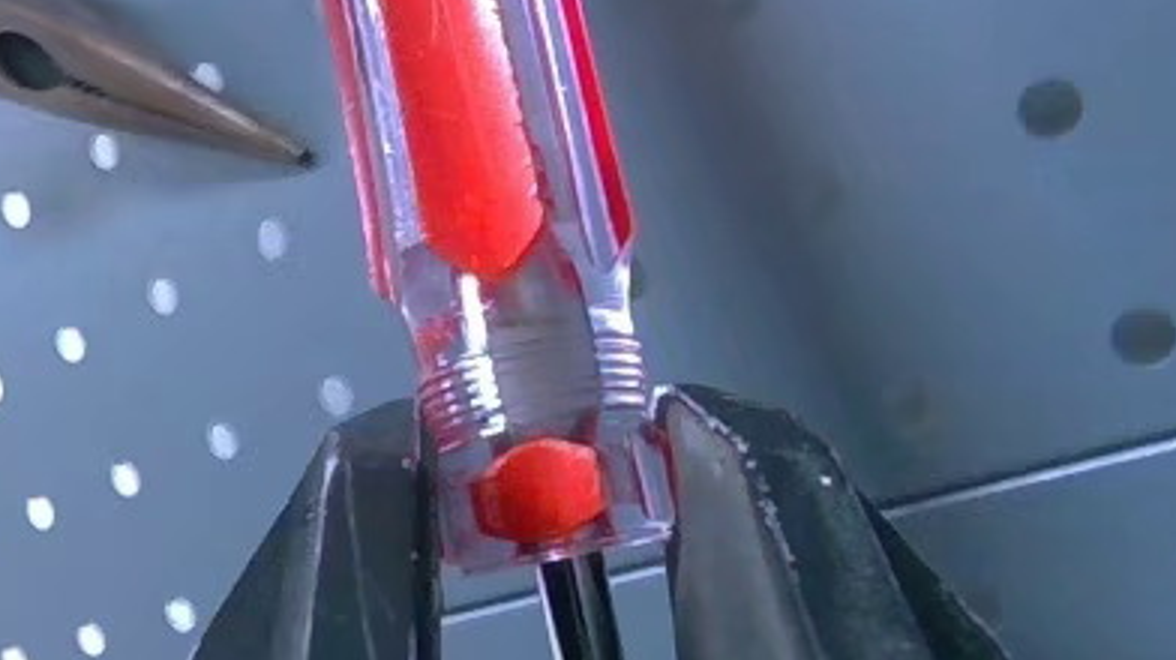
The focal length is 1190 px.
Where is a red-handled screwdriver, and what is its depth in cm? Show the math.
Location: (493, 199)
Edge pixels: (407, 315), (625, 275)
Apparent size = sqrt((625 - 407)^2 + (315 - 275)^2) = 222 px
Physical size ≈ 1.8 cm
Depth = focal length * physical size / apparent size = 1190 * 1.8 / 222 = 9.6 cm
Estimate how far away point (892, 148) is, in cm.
12.8
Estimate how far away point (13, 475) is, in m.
0.205
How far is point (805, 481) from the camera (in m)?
0.079
